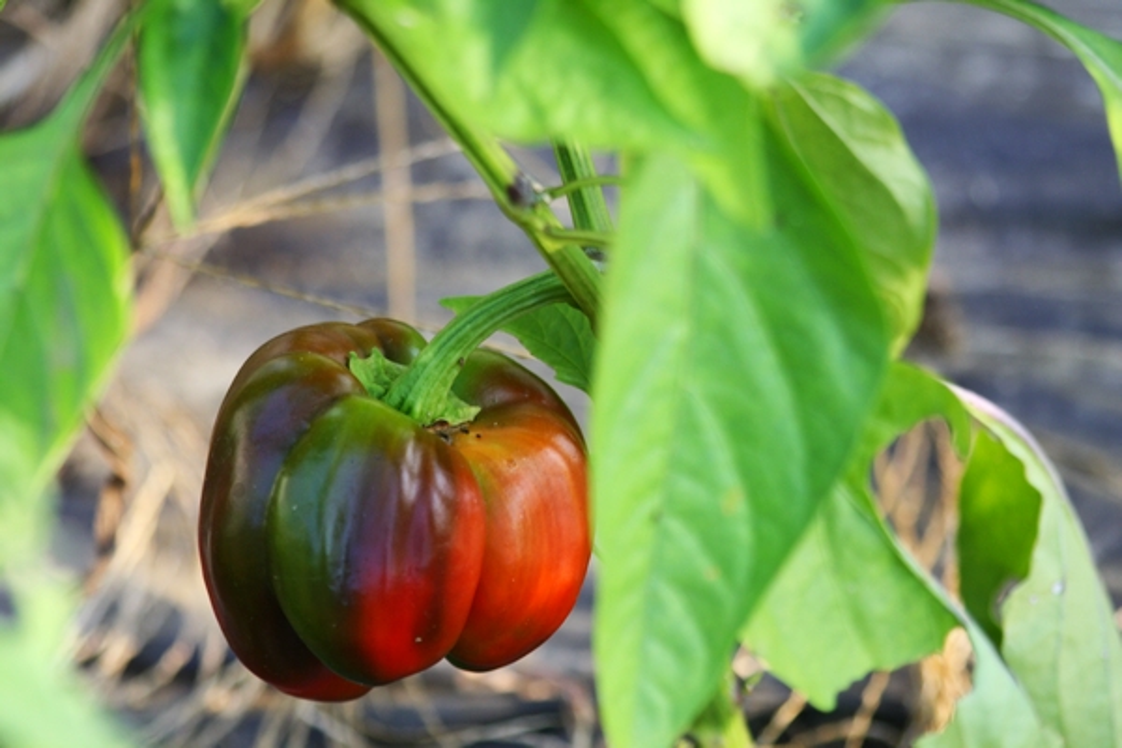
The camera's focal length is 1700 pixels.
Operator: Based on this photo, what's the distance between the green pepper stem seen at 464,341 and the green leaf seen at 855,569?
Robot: ~96 millimetres
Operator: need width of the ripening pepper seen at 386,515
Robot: ~78 millimetres
